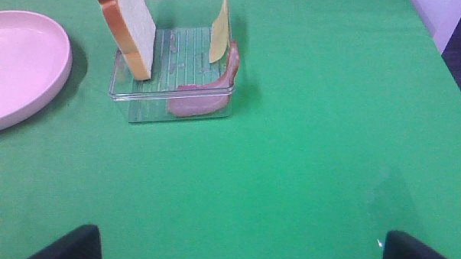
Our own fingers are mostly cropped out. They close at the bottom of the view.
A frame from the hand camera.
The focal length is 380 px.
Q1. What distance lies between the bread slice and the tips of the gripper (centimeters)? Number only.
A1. 37

